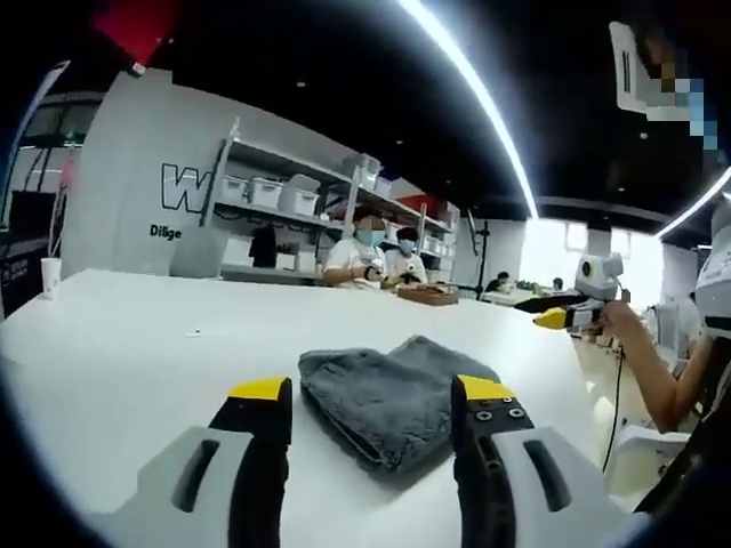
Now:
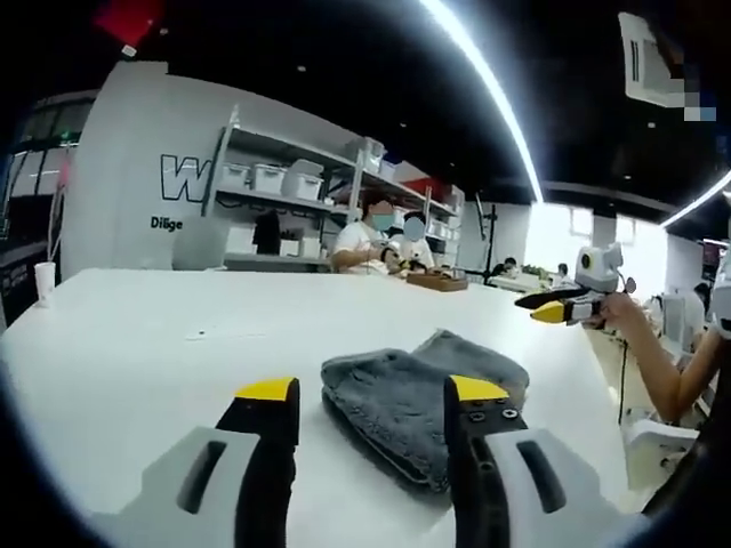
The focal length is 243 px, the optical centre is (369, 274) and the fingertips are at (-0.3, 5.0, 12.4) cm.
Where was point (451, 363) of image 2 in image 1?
[423, 364]
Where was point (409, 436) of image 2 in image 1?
[378, 427]
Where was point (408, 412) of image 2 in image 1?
[377, 404]
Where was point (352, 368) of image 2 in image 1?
[325, 360]
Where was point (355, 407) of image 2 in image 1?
[327, 395]
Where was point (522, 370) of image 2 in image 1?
[493, 373]
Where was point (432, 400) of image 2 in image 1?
[403, 394]
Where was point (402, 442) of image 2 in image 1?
[372, 432]
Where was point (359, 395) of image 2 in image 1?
[331, 385]
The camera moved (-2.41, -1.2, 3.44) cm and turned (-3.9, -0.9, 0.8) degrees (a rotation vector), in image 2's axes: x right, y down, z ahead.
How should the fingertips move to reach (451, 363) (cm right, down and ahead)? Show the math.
Match in image 1: (423, 364)
Lens distortion: too large to triangulate
Depth ≈ 28.1 cm
Right of the camera ≈ 10.5 cm
Down from the camera ≈ 11.4 cm
From the fingertips = (right, down, depth) - fingertips = (10.5, 11.4, 28.1) - (-0.3, 5.0, 12.4) = (10.8, 6.4, 15.7) cm
Would closing now pinch that exact spot? no
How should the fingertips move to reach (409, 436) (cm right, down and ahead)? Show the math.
Match in image 1: (378, 427)
Lens distortion: too large to triangulate
Depth ≈ 14.4 cm
Right of the camera ≈ 2.9 cm
Down from the camera ≈ 11.7 cm
From the fingertips = (right, down, depth) - fingertips = (2.9, 11.7, 14.4) - (-0.3, 5.0, 12.4) = (3.2, 6.7, 2.0) cm
Would closing now pinch that exact spot? no
